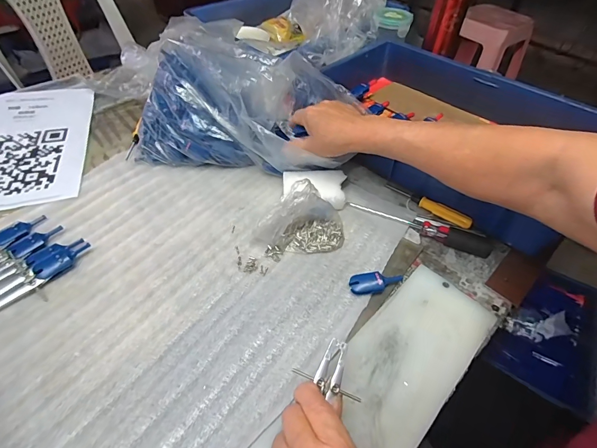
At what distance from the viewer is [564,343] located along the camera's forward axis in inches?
40.58

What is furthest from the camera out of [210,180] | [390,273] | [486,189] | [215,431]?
[210,180]

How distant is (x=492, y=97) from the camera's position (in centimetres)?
58.5

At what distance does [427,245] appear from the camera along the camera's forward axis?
0.422 meters

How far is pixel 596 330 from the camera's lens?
1.073 metres

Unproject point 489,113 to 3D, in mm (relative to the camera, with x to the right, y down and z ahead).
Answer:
(339, -197, 602)

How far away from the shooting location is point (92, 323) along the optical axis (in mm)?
336

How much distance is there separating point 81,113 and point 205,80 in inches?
11.08

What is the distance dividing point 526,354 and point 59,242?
1162 mm

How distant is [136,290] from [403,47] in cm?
62.7

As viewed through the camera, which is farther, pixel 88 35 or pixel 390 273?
pixel 88 35

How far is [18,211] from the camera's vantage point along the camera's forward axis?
1.428 ft

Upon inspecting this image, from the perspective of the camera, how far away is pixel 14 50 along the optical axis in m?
2.107

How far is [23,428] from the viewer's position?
275 millimetres

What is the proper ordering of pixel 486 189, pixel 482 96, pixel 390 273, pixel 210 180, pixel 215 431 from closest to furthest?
pixel 215 431 → pixel 486 189 → pixel 390 273 → pixel 210 180 → pixel 482 96

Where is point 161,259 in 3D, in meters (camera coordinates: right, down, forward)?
(-0.158, 0.041, 0.392)

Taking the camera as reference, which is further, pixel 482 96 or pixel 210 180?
pixel 482 96

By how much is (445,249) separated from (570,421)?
0.259 m

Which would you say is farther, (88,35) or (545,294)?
(88,35)

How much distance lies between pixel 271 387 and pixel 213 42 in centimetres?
46.2

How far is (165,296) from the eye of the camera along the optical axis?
362 millimetres

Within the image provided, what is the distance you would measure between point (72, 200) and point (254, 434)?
1.231 feet

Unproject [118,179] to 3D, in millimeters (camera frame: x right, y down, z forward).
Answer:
(-256, -63, 483)
